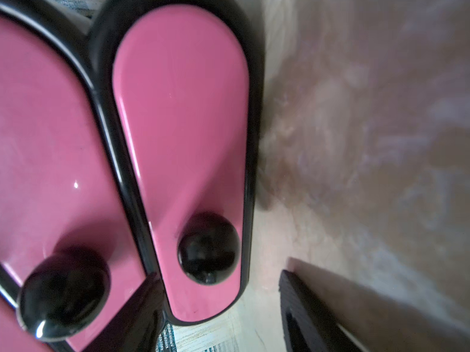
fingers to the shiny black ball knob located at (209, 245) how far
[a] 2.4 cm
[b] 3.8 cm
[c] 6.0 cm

[a] 2.4 cm

